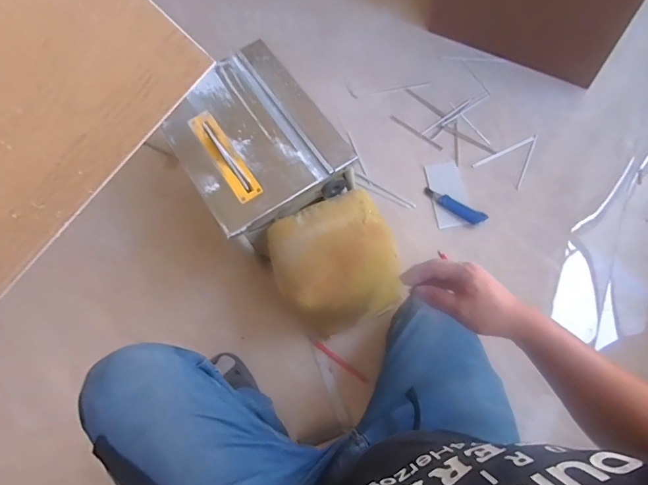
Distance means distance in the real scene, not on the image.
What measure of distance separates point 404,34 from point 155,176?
2.897 ft

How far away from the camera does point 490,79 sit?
1199 millimetres

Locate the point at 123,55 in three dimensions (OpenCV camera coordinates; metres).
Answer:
(-0.107, -0.101, 0.233)

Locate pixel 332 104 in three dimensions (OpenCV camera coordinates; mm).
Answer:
(29, -396, 1195)

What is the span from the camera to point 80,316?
44.33 inches

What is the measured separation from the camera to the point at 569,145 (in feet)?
3.791

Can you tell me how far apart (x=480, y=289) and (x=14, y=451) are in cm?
112.7

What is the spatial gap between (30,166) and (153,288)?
95.6 centimetres

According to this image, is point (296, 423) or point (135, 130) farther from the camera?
point (296, 423)

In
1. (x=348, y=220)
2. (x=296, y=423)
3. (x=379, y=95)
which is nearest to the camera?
(x=348, y=220)

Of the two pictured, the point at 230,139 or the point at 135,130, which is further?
the point at 230,139

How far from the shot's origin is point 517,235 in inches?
40.90

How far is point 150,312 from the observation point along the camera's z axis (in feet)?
3.701

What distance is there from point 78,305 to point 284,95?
76.6 centimetres

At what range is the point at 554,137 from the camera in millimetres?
1160

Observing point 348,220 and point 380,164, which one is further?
point 380,164

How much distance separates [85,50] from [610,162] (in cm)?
129.6

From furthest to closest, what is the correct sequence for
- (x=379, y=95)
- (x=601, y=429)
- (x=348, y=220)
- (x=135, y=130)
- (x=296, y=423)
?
(x=379, y=95)
(x=296, y=423)
(x=348, y=220)
(x=601, y=429)
(x=135, y=130)

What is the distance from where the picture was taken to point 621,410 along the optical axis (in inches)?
16.29

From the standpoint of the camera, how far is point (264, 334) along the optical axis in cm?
102.3

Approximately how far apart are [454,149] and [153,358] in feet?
2.999

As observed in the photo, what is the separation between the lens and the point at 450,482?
12.95 inches

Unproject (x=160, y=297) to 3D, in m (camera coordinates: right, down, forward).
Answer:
(-0.429, 0.144, 1.140)
